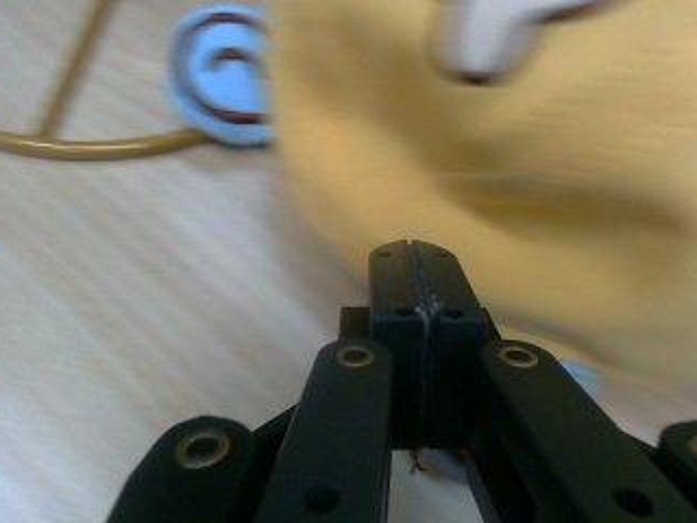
- Which is farther away in this picture, the spot at pixel 367,197 or the spot at pixel 27,166?
= spot at pixel 27,166
- Which is farther away in this picture, the spot at pixel 25,458 or the spot at pixel 301,223?
= spot at pixel 301,223
- what is distance between the spot at pixel 25,458 and the spot at pixel 27,166
In cm, please. No need to be exact. Leave out the unit.
= 8
- How far away does the spot at pixel 118,49 sit from the point where this was shot? In cm, please. No need to be exact. Leave out the unit.
= 17
- If I'm looking through this camera, how far away is the spot at pixel 247,94? In cm, please. No need to be exact. Leave out the unit.
= 15
- How far from the camera would you say the spot at pixel 162,236 is? In cm, please. No need to be exact. Leave out the unit.
= 14
